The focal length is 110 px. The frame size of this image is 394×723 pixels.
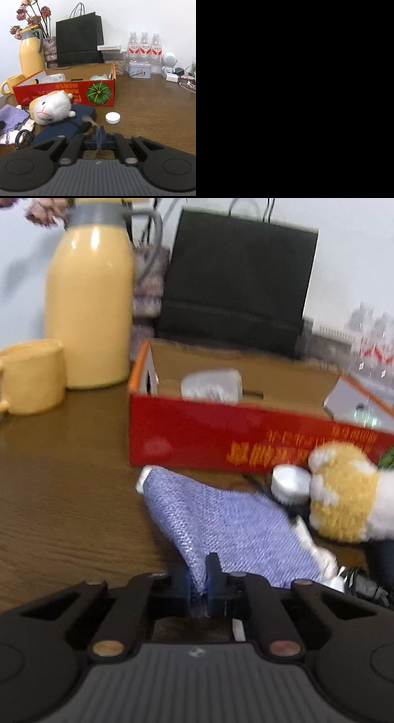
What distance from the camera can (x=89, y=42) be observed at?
1.649 feet

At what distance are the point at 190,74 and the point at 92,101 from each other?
59.6 cm

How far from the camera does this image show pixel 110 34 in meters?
0.561

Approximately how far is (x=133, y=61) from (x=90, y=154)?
50.7 centimetres

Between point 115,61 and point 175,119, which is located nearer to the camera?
point 175,119

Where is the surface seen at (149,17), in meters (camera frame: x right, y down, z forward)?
(0.279, -0.444, 0.447)

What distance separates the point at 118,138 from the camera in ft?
0.288

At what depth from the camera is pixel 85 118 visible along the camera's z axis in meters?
0.206

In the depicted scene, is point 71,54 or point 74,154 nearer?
point 74,154

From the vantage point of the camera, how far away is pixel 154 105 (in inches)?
10.79

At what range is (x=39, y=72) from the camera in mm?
447

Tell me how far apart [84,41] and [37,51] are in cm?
24.4

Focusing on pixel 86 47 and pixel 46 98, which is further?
pixel 86 47

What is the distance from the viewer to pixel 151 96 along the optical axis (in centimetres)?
32.2

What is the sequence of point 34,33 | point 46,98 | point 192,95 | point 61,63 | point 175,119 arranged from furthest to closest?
point 61,63
point 34,33
point 192,95
point 175,119
point 46,98

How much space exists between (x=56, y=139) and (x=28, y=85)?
27.0cm

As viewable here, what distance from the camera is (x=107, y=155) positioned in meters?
0.157

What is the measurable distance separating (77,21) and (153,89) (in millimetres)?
482

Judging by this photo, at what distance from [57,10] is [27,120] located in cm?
72.2

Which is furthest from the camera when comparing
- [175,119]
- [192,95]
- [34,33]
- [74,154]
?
[34,33]

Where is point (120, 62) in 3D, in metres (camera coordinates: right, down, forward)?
(0.107, -0.165, 0.502)

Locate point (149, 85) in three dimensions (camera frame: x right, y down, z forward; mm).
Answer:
(197, -47, 398)

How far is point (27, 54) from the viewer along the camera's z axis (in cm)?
44.9
